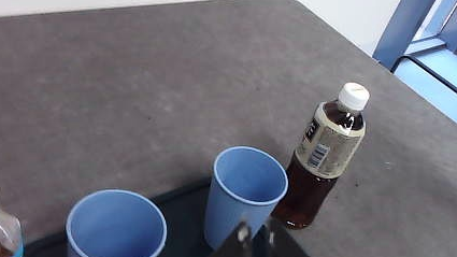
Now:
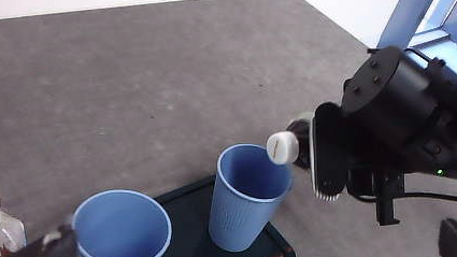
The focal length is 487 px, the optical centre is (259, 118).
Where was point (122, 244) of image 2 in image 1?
[116, 244]
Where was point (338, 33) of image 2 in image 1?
[336, 39]
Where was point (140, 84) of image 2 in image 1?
[138, 85]
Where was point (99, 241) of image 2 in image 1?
[94, 240]
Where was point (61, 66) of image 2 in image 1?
[60, 65]
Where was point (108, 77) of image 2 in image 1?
[106, 78]
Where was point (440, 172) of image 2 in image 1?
moved
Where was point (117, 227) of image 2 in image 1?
[113, 227]
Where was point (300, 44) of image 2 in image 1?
[298, 49]
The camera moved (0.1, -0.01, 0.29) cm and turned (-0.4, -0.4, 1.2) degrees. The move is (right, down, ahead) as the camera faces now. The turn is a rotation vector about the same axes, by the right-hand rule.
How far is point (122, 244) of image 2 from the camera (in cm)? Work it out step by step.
Match in image 1: (116, 244)
Lens distortion: small
Corrected for the turn = (116, 244) rotated by (0.4, 0.4, -1.2) degrees = (123, 243)
Disparity in x = 123 - 122 = 1 px, too small to triangulate
Depth by eye ≈ 47.1 cm
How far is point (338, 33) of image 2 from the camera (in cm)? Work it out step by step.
Match in image 1: (336, 39)
Lens distortion: small
Corrected for the turn = (336, 39) rotated by (0.4, 0.4, -1.2) degrees = (338, 34)
Disparity in y = 34 - 33 = 1 px, too small to triangulate
Depth by eye ≈ 113.8 cm
